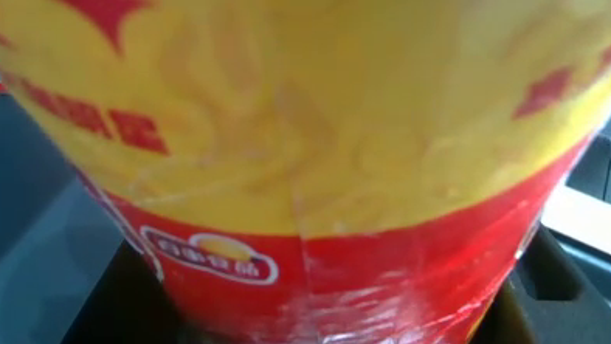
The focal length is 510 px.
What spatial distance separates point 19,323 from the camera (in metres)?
0.23

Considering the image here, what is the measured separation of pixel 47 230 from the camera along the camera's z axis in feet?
0.88

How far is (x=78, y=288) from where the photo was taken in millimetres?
251

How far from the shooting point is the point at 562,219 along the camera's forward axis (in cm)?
38.8

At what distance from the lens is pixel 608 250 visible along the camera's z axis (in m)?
0.38

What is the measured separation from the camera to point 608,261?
14.89 inches

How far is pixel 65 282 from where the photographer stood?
252mm
